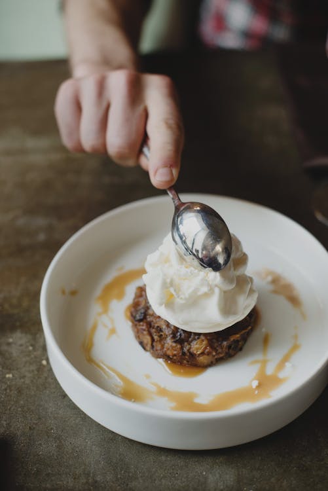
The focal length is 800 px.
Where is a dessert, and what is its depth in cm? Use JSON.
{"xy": [193, 308], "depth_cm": 47.4}
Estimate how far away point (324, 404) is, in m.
0.471
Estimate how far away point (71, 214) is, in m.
0.616
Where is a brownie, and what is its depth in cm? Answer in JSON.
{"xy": [184, 339], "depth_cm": 48.4}
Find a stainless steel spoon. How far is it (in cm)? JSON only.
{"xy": [199, 231], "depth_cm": 48.1}
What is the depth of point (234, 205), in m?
0.572
